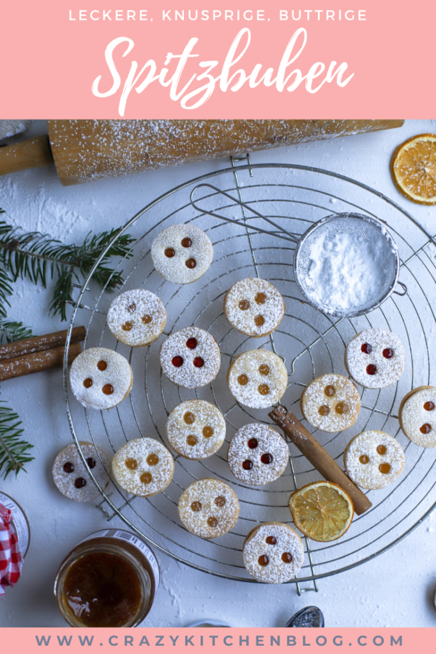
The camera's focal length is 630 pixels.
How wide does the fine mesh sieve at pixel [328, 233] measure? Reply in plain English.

For the fine mesh sieve at pixel [328, 233], the width is 0.076 meters.

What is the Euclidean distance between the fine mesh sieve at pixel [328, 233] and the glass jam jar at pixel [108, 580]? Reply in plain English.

The Euclidean distance from the fine mesh sieve at pixel [328, 233] to the glass jam jar at pixel [108, 580] measures 0.317 meters.

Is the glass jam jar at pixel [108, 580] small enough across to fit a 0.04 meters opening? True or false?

False.

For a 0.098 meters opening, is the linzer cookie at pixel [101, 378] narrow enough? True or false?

True.

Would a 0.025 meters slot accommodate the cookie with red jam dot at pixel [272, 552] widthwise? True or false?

False.

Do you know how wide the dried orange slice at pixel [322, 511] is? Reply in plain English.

Side to side, the width of the dried orange slice at pixel [322, 511] is about 0.052 meters.

